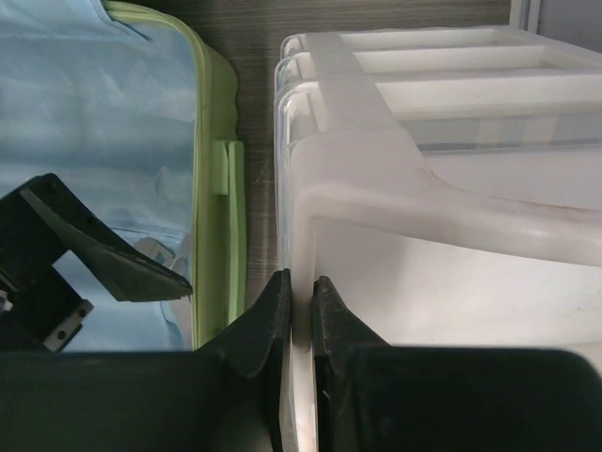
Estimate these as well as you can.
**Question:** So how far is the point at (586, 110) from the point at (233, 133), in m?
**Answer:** around 0.288 m

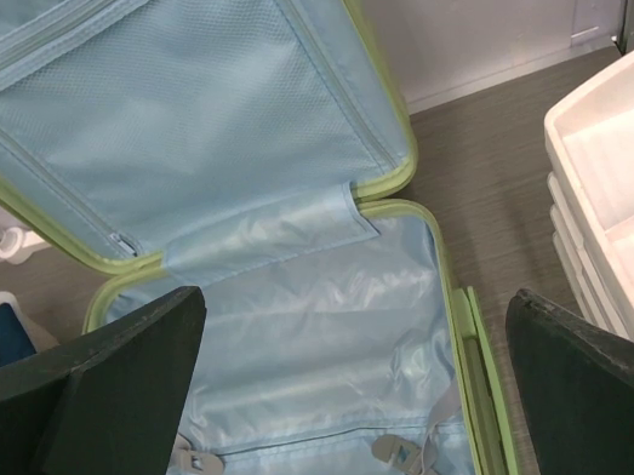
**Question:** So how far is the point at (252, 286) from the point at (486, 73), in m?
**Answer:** around 0.408 m

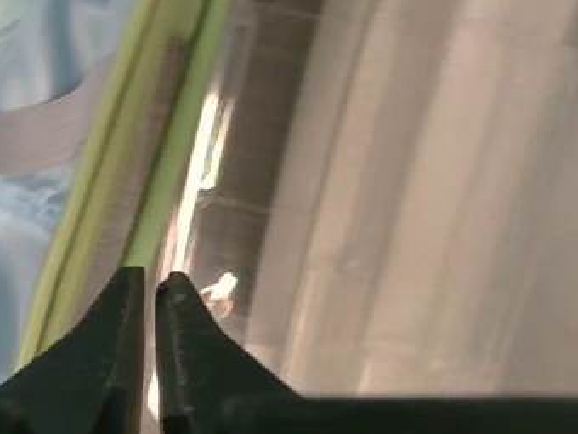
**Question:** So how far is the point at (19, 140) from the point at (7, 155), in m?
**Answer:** around 0.008 m

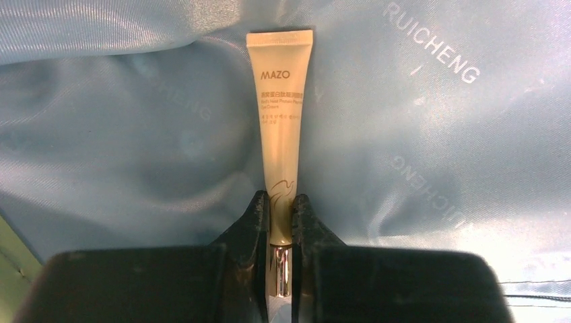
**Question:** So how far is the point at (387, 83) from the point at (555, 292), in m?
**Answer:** around 0.131 m

